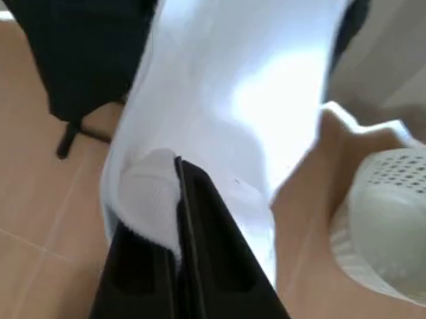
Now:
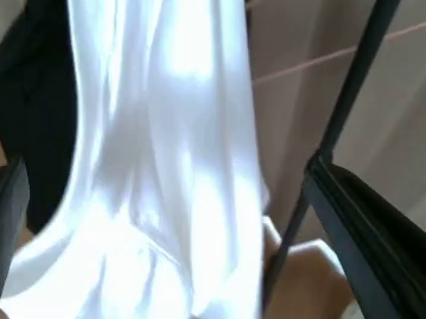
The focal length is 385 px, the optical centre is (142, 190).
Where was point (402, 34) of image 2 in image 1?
out of view
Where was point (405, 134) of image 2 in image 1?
out of view
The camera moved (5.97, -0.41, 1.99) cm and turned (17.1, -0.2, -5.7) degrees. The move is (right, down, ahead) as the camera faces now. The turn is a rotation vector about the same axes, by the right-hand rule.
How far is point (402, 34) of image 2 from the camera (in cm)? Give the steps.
Same point in image 1: out of view, so can't triangulate
Estimated depth: about 59.9 cm
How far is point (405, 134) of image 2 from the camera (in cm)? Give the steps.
Same point in image 1: out of view, so can't triangulate
Estimated depth: about 77.8 cm
